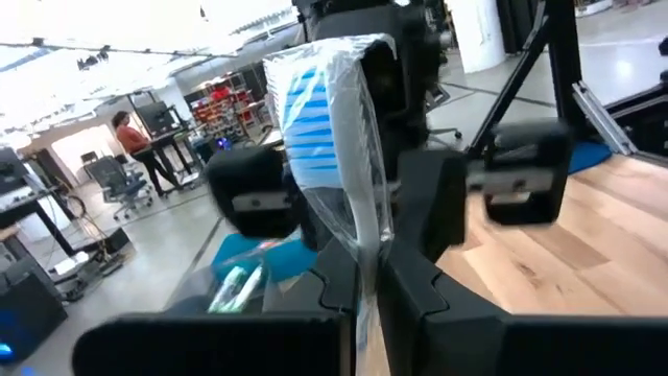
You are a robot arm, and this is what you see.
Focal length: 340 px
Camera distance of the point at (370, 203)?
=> 9.3 cm
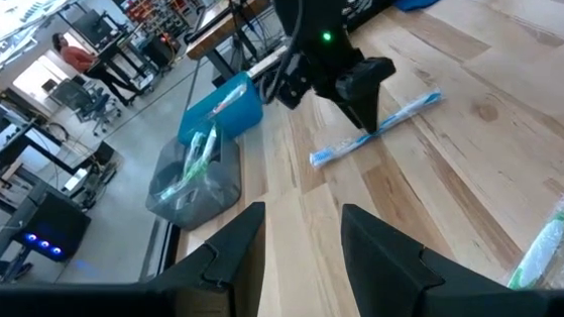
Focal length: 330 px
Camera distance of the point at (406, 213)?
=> 33.8 cm
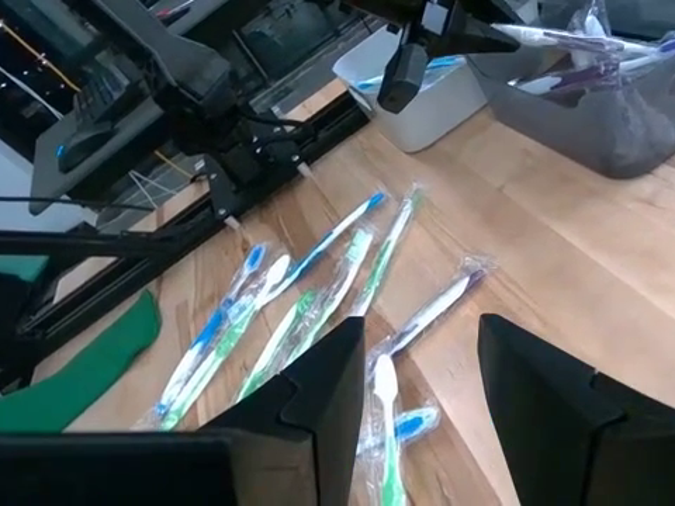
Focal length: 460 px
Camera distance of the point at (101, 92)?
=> 109.2 cm
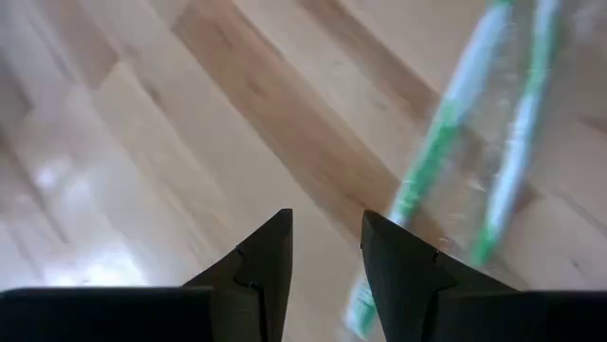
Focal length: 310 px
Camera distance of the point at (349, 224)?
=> 17.4 cm
